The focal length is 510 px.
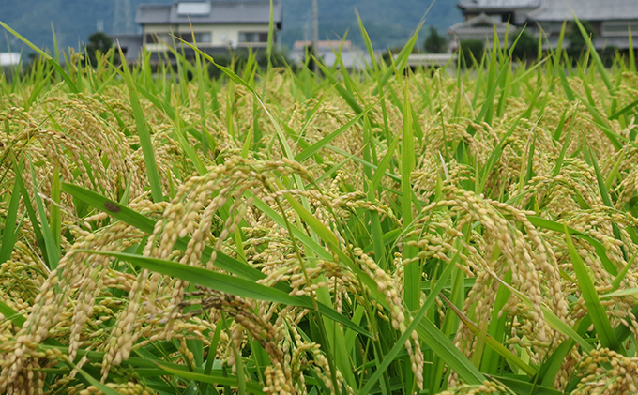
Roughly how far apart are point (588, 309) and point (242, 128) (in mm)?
2464

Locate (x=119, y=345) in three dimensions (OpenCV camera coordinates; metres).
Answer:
(-0.29, 0.22, 0.75)

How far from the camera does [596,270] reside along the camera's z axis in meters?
0.94

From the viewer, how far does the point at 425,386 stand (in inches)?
41.9

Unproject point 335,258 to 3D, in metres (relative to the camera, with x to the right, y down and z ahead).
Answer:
(0.03, 0.10, 0.87)

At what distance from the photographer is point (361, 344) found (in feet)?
4.08

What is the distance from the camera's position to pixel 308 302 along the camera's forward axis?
86 centimetres

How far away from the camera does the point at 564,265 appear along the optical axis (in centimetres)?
104

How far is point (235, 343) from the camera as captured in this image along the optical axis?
31.5 inches

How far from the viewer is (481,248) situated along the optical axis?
1137 mm

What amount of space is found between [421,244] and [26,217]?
44.8 inches

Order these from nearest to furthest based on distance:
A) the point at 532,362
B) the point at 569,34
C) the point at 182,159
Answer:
1. the point at 532,362
2. the point at 182,159
3. the point at 569,34

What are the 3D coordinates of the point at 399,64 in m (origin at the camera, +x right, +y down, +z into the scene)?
(0.43, -0.71, 2.72)

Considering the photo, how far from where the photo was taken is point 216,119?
3094 mm

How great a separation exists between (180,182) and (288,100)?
2733 mm

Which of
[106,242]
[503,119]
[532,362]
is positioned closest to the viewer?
[106,242]

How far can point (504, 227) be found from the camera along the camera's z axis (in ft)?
2.36

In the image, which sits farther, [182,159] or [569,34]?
[569,34]

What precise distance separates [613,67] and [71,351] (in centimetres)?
617

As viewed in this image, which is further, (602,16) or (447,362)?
(602,16)

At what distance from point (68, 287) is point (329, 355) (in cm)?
41

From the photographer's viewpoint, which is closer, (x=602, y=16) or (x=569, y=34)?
(x=569, y=34)

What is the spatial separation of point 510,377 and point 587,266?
1.22 feet
